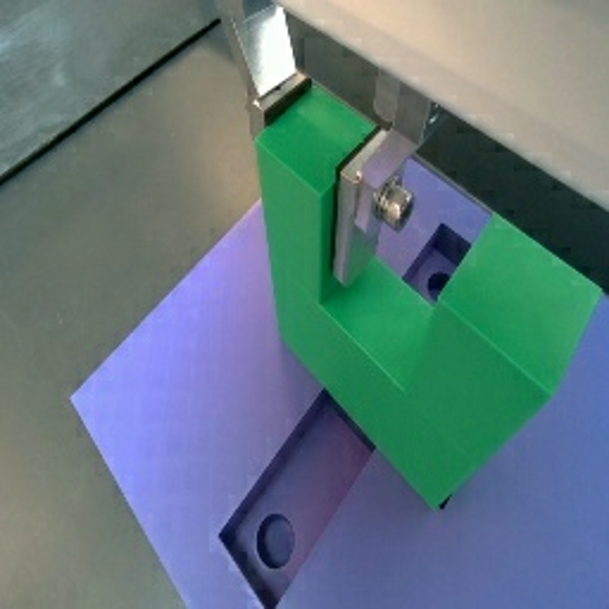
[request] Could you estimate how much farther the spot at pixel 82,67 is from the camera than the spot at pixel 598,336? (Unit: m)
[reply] Subtracting the depth of the spot at pixel 598,336 from that of the spot at pixel 82,67 gives 0.173 m.
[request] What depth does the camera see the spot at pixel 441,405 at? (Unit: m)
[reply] The spot at pixel 441,405 has a depth from the camera of 0.121 m.
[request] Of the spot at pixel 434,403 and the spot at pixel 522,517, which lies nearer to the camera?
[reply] Looking at the spot at pixel 434,403 and the spot at pixel 522,517, what sits nearer the lens is the spot at pixel 434,403.
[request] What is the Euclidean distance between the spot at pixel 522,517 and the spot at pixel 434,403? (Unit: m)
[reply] Taking depth into account, the spot at pixel 522,517 and the spot at pixel 434,403 are 0.081 m apart.
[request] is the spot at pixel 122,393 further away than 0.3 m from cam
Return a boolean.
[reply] False
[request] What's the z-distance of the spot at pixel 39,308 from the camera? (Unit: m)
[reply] The spot at pixel 39,308 lies at roughly 0.286 m from the camera.
